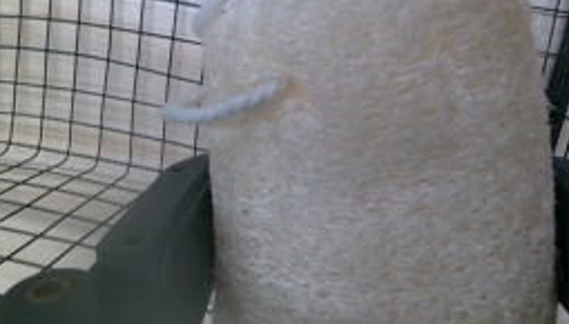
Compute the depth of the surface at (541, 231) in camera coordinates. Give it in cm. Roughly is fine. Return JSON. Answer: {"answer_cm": 7}
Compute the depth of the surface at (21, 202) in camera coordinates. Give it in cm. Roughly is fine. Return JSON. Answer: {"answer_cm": 22}
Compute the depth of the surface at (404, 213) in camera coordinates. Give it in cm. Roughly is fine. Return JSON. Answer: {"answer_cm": 7}
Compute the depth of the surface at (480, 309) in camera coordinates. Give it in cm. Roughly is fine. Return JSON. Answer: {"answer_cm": 7}
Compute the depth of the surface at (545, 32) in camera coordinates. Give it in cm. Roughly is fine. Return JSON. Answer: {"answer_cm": 15}
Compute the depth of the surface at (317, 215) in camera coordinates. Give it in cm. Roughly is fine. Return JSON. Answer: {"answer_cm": 7}
